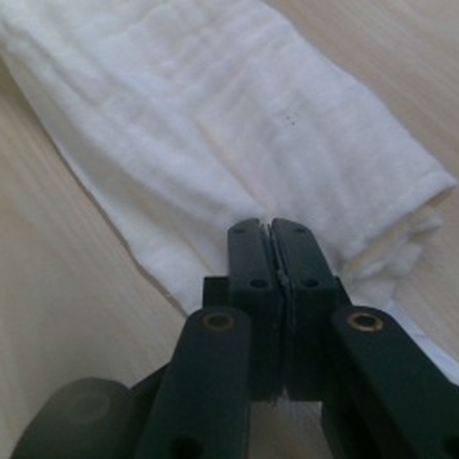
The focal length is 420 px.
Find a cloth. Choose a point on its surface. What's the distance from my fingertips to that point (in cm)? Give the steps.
Where the fingertips would meet: at (261, 261), depth ≈ 11.2 cm
Cloth: at (207, 123), depth ≈ 12.2 cm
Ahead = object depth − fingertip depth = 12.2 − 11.2 = 1.0 cm
Right of the fingertips ≈ -1.5 cm
Down from the fingertips ≈ -4.0 cm
Straight-line distance = √(ahead² + right² + down²) = √(1.0² + (-1.5)² + (-4.0)²) = 4.4 cm
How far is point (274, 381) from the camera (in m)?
0.078
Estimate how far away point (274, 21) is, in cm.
13.4
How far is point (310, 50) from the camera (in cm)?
12.8
